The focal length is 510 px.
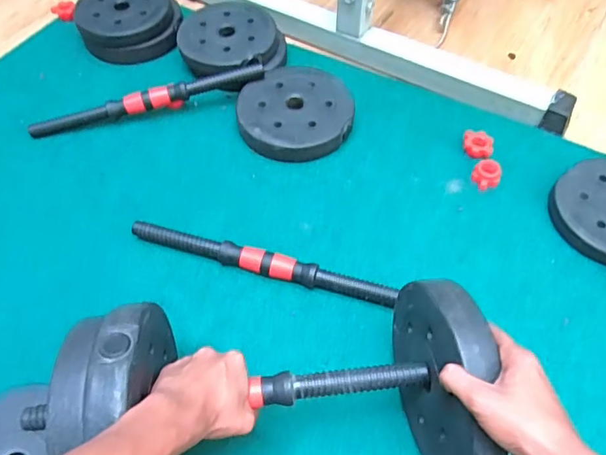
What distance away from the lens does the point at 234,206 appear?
762 mm

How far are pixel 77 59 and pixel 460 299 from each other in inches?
33.29

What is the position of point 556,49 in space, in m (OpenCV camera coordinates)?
(0.491, -0.344, 0.992)

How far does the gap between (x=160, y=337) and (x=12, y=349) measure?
0.843ft

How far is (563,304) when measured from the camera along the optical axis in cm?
66.5

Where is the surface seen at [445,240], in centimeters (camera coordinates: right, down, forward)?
(20.1, 1.8, 72.1)

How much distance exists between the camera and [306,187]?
781mm

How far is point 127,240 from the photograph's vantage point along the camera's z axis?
0.728 meters

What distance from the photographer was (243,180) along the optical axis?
787mm

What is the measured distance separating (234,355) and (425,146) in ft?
1.616

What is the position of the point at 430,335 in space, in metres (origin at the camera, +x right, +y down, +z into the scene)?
(0.122, 0.102, 0.487)

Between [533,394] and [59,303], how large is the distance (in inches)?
22.86

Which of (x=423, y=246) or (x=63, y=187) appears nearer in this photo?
(x=423, y=246)

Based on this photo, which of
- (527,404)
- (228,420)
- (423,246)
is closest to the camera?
(527,404)

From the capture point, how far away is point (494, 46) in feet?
3.271

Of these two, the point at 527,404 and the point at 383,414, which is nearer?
the point at 527,404

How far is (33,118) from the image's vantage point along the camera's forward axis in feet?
2.828

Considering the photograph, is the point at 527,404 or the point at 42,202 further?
the point at 42,202

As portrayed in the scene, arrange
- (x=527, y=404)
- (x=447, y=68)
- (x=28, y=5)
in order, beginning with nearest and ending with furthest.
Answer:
1. (x=527, y=404)
2. (x=447, y=68)
3. (x=28, y=5)

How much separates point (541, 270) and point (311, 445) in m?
0.386

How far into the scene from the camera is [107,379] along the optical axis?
41.0 cm

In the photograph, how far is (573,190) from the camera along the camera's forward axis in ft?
2.408

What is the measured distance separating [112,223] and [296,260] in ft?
0.947
